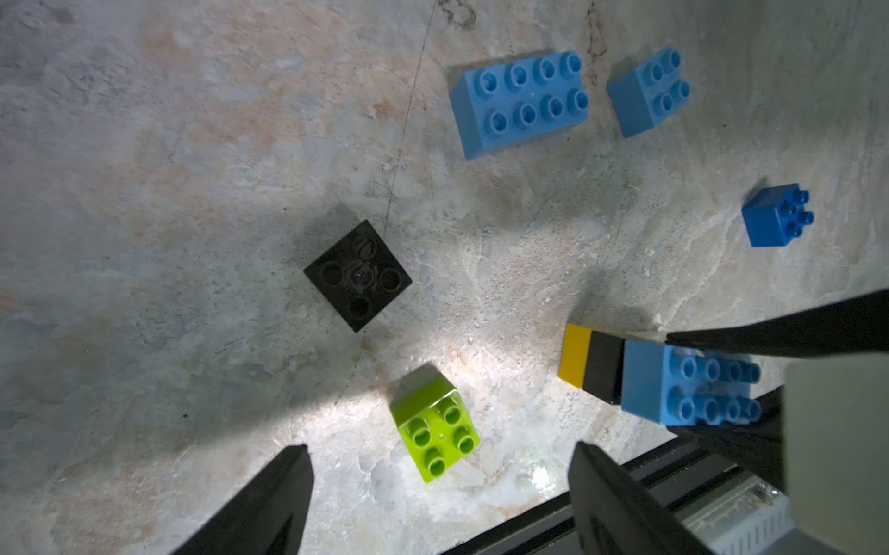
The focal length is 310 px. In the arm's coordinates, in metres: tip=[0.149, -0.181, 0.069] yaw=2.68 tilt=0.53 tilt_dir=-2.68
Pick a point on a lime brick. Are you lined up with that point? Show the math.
Lime brick: pixel (430, 415)
Spot straight below the gripper: (396, 383)
Offset right in the picture ~ 0.012 m
Offset up in the picture ~ -0.010 m
Picture right, in the arm's axes = (cos(yaw), sin(yaw)) = (cos(2.68), sin(2.68)) = (-0.895, 0.445)
Picture up, in the arm's axes = (-sin(yaw), cos(yaw)) = (-0.445, -0.895)
Move = offset right * picture right + offset up * picture up = 0.012 * (-0.895, 0.445) + (-0.010) * (-0.445, -0.895) = (-0.006, 0.014) m
Target = tip + move = (0.149, -0.181) + (-0.006, 0.014) = (0.143, -0.167) m
Distance to move = sqrt((-0.006)**2 + 0.014**2) = 0.015 m
Lined up (within 0.02 m)? 0.015 < 0.02, so yes
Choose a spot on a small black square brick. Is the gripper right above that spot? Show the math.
Small black square brick: pixel (359, 276)
Spot straight below the gripper: (396, 383)
Offset right in the picture ~ -0.020 m
Offset up in the picture ~ 0.051 m
Picture right, in the arm's axes = (cos(yaw), sin(yaw)) = (cos(2.68), sin(2.68)) = (-0.895, 0.445)
Picture up, in the arm's axes = (-sin(yaw), cos(yaw)) = (-0.445, -0.895)
Move = offset right * picture right + offset up * picture up = -0.020 * (-0.895, 0.445) + 0.051 * (-0.445, -0.895) = (-0.005, -0.055) m
Target = tip + move = (0.149, -0.181) + (-0.005, -0.055) = (0.144, -0.236) m
Distance to move = sqrt((-0.005)**2 + (-0.055)**2) = 0.055 m
Lined up (within 0.02 m)? 0.055 >= 0.02, so no
